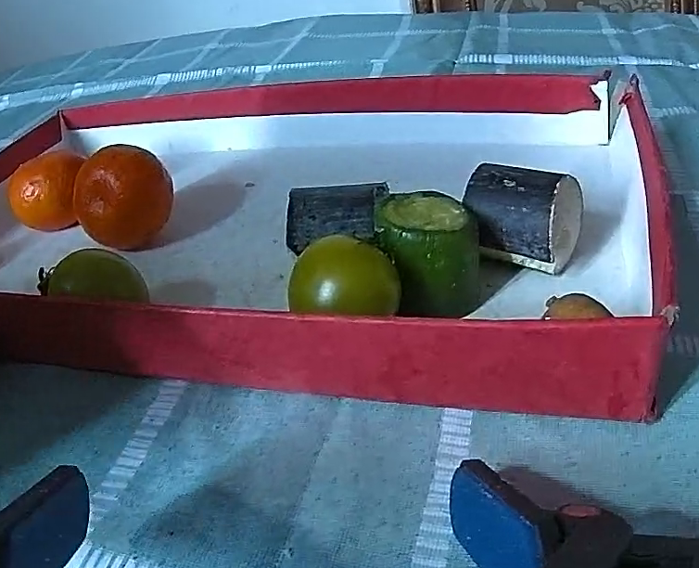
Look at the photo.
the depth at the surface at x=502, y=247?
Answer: About 8.9 inches.
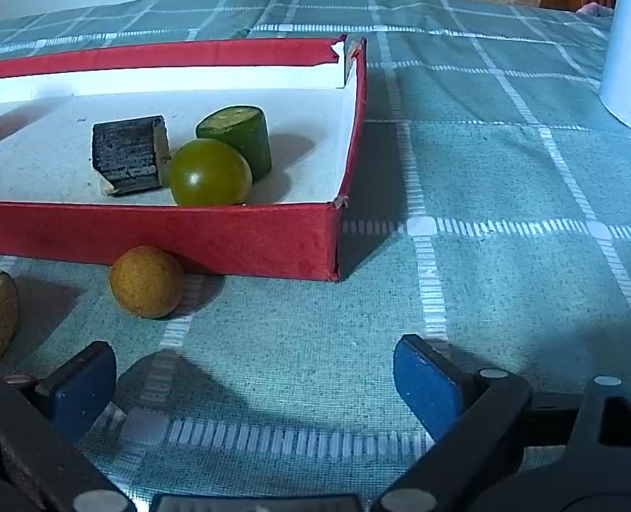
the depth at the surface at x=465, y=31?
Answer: About 18.2 inches.
